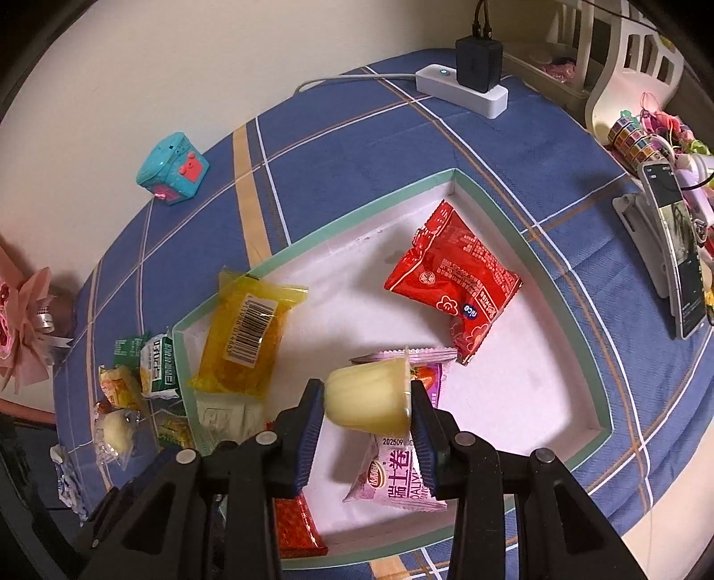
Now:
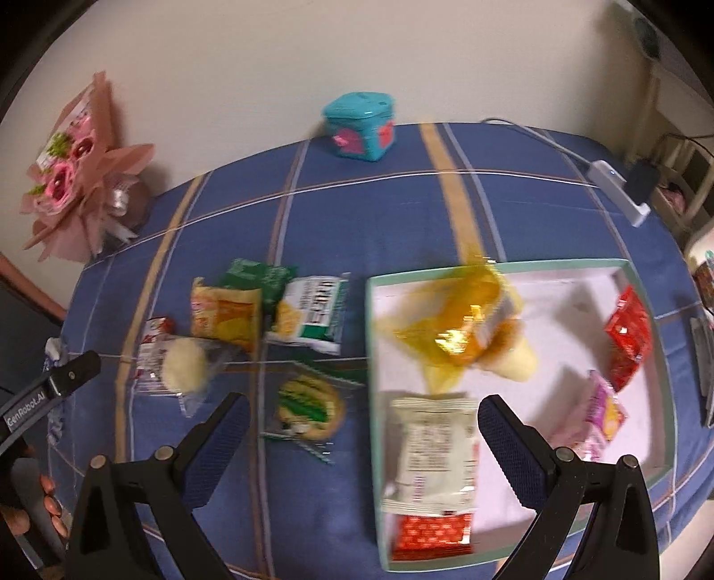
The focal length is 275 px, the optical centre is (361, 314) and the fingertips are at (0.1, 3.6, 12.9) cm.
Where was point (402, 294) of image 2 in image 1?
[203, 329]
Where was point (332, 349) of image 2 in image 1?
[172, 394]
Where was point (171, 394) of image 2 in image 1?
[114, 457]
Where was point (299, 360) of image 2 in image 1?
[164, 408]
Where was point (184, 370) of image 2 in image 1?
[113, 438]
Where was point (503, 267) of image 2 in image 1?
[270, 264]
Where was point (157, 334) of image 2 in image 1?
[98, 417]
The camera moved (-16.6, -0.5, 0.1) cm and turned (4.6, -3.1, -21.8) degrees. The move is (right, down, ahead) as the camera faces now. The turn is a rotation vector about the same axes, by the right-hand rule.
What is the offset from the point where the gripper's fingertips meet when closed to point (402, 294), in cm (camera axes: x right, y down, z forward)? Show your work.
In image 1: (203, 329)
Lens distortion: too large to triangulate
Depth by eye ≈ 23.5 cm
Right of the camera = (x - centre x) · depth / focal length = (402 - 361) · 23.5 / 275 = 3.5 cm
Down from the camera = (y - centre y) · depth / focal length = (294 - 314) · 23.5 / 275 = -1.7 cm
From the fingertips = (right, down, depth) - fingertips = (3.5, -1.7, 23.5) - (0.1, 3.6, 12.9) = (3.4, -5.3, 10.6) cm
Would the fingertips close on that exact spot? no
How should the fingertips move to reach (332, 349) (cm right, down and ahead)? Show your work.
In image 1: (172, 394)
Lens distortion: too large to triangulate
Depth by eye ≈ 21.4 cm
Right of the camera = (x - centre x) · depth / focal length = (332 - 361) · 21.4 / 275 = -2.3 cm
Down from the camera = (y - centre y) · depth / focal length = (349 - 314) · 21.4 / 275 = 2.7 cm
From the fingertips = (right, down, depth) - fingertips = (-2.3, 2.7, 21.4) - (0.1, 3.6, 12.9) = (-2.4, -0.9, 8.5) cm
Would the fingertips close on that exact spot? no
